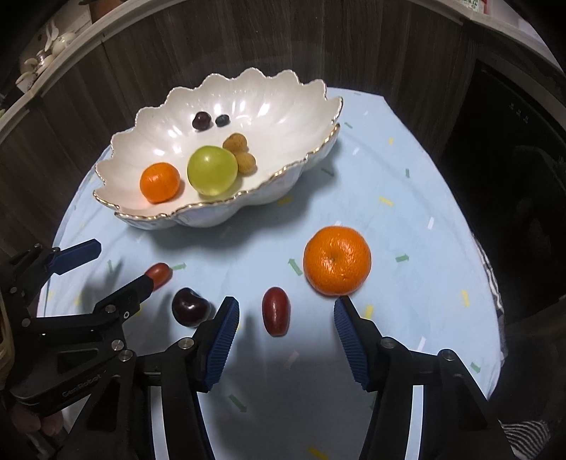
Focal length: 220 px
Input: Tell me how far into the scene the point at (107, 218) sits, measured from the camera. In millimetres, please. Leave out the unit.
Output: 211
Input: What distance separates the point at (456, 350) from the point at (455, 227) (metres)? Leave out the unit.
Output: 0.118
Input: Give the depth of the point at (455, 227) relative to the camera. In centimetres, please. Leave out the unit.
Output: 17.0
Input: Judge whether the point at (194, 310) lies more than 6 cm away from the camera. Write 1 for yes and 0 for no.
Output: 1
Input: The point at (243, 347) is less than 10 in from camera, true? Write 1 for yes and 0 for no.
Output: 1
